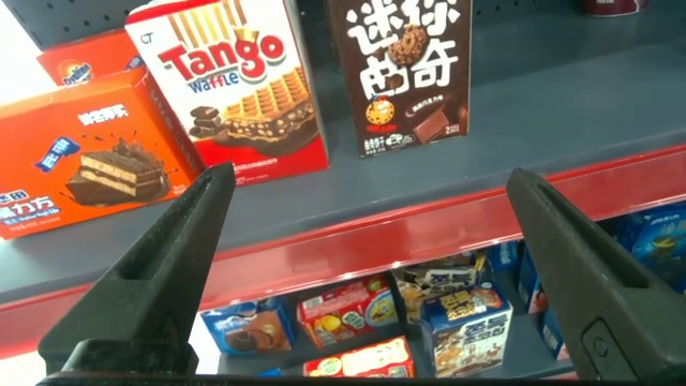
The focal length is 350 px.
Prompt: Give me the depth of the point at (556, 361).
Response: 48.7 centimetres

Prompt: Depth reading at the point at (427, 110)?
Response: 25.8 centimetres

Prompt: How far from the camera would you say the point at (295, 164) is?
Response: 26.7 centimetres

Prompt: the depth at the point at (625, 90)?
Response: 28.7 centimetres

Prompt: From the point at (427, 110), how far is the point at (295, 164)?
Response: 10.5 centimetres

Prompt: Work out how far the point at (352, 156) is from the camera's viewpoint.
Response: 28.2 centimetres

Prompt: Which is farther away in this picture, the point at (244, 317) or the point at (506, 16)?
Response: The point at (244, 317)

